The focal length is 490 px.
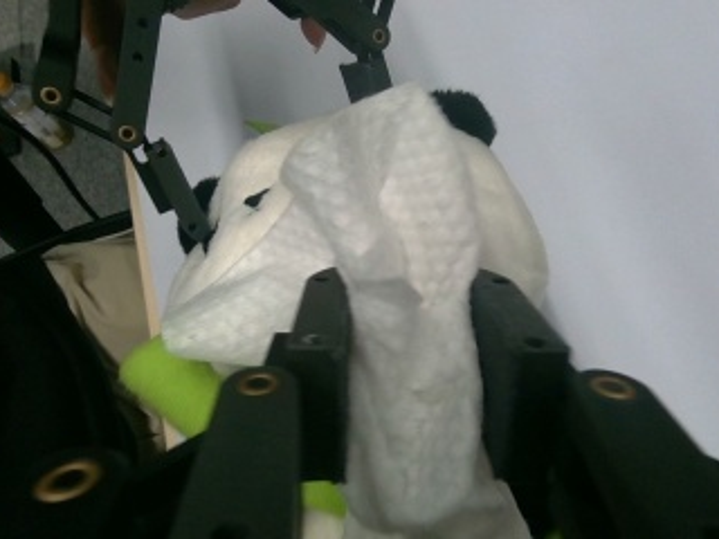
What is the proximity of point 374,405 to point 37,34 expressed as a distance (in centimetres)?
157.8

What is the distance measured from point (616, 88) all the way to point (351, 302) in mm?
261

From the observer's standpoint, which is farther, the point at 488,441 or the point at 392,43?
the point at 392,43

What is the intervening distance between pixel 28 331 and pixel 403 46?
0.306m

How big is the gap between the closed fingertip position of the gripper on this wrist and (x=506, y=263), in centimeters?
3.0

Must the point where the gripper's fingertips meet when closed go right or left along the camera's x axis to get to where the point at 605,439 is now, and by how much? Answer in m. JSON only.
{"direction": "right", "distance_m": 0.020}

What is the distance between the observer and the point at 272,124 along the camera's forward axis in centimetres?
29.0

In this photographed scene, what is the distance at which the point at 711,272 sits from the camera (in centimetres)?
23.6

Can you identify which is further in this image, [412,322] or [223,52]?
[223,52]

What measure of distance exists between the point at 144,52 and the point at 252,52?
0.173 m

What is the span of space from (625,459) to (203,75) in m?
0.320

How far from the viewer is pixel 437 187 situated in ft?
0.320

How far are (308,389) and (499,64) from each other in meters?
0.275

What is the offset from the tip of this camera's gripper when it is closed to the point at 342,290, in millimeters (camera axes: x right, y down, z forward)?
(-11, -3, -18)

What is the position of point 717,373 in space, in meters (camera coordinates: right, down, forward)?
(0.162, 0.047, 0.220)

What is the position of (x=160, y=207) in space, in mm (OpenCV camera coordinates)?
(-71, -22, 173)

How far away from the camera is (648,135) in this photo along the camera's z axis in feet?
0.870

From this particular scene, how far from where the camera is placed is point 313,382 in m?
0.074

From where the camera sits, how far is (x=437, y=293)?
0.303 ft

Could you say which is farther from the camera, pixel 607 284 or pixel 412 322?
pixel 607 284

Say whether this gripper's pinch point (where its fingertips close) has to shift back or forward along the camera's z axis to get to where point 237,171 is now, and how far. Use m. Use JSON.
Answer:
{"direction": "forward", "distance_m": 0.049}

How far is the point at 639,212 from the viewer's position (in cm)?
25.0

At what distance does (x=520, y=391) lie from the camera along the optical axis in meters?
0.073

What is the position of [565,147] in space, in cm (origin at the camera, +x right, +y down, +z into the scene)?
(11.3, -6.7, 26.8)

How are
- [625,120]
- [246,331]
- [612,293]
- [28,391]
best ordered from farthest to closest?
[28,391] → [625,120] → [612,293] → [246,331]

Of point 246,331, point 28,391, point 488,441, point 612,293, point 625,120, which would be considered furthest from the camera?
point 28,391

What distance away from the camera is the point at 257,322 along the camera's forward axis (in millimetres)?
112
